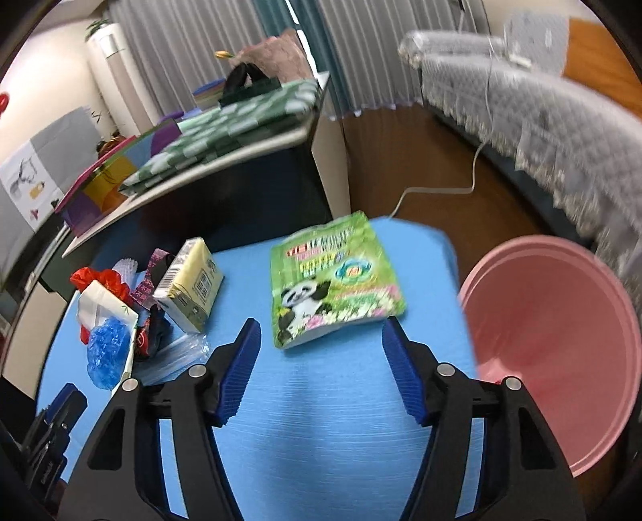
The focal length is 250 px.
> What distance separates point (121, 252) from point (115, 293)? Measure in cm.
10.8
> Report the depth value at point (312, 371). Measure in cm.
15.5
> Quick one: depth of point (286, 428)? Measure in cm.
13.1
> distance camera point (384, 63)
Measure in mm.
1378
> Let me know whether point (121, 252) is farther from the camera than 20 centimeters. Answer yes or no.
Yes
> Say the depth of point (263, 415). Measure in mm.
140
